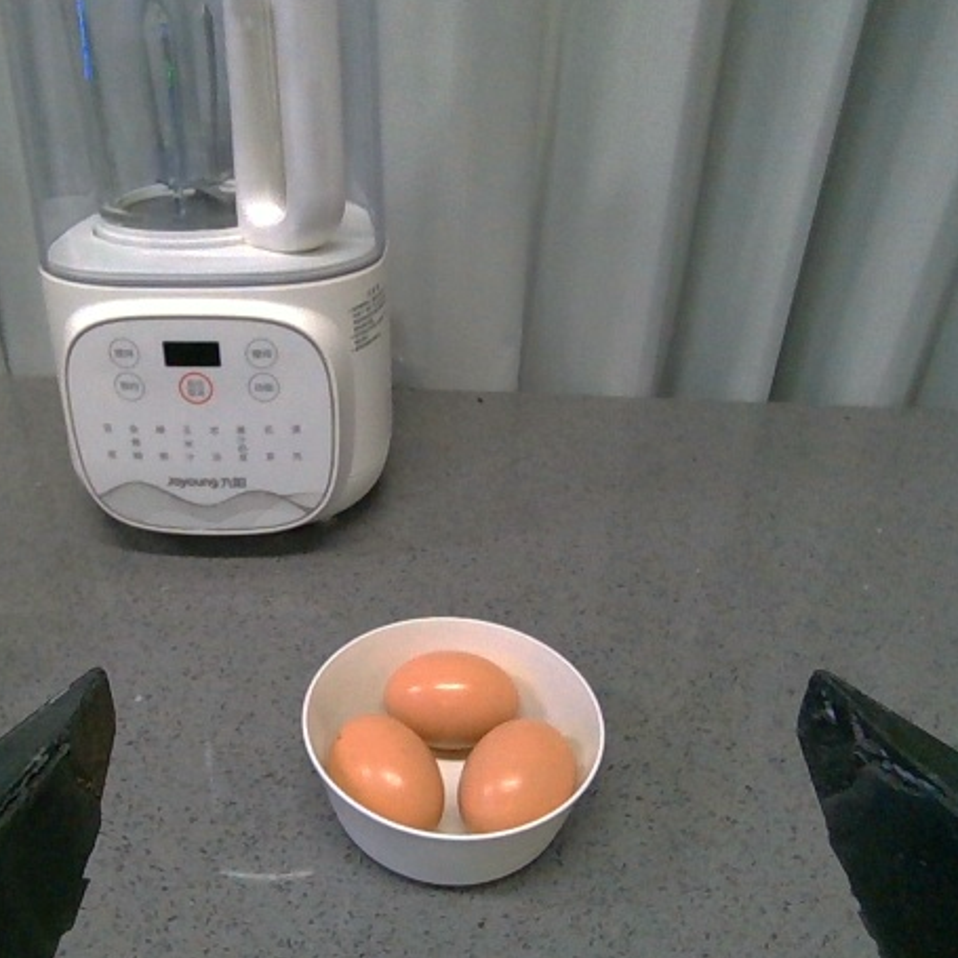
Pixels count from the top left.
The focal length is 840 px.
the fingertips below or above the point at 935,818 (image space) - Above
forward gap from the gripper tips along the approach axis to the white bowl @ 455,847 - 12 centimeters
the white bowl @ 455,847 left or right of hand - Right
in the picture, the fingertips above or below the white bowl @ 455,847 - Above
